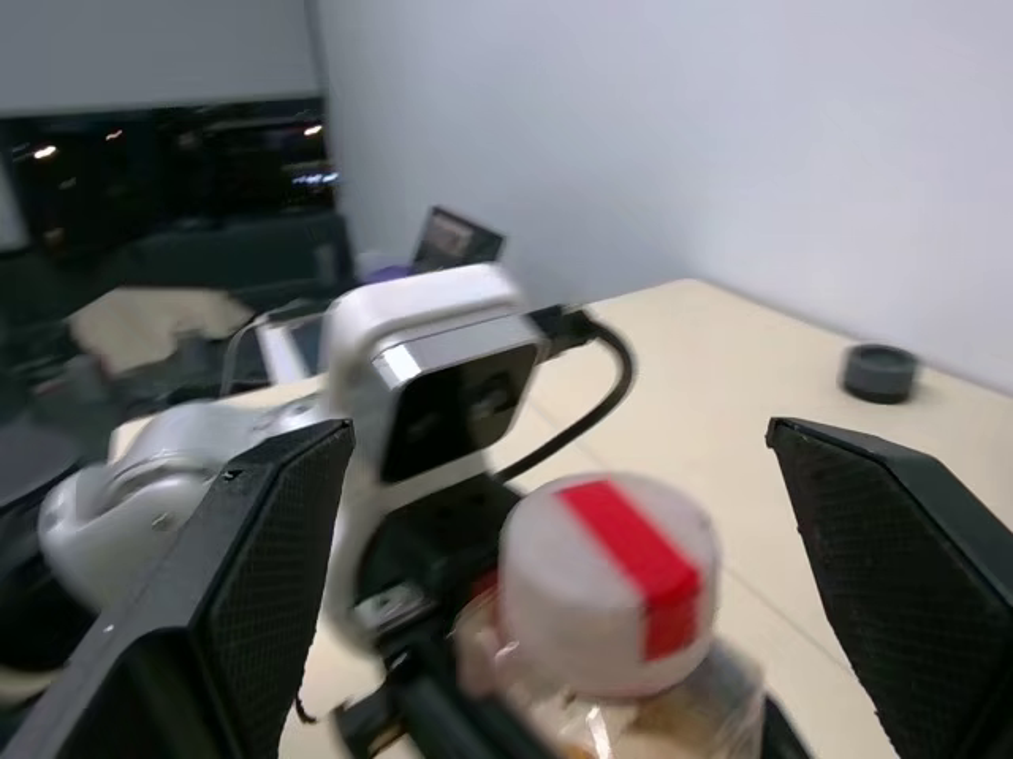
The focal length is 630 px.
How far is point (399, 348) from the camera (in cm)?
13.5
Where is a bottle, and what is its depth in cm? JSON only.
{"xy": [592, 639], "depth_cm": 9.6}
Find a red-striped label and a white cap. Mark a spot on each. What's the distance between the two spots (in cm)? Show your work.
Red-striped label: pixel (667, 577), depth ≈ 9.8 cm
White cap: pixel (610, 562), depth ≈ 10.0 cm
Offset in the image plane ≈ 0.9 cm
Depth offset = 10.0 − 9.8 = 0.2 cm
Total distance = √(offset in the image plane² + depth offset²) = √(0.9² + 0.2²) = 0.9 cm
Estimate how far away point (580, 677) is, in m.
0.10
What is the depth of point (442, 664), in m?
0.14
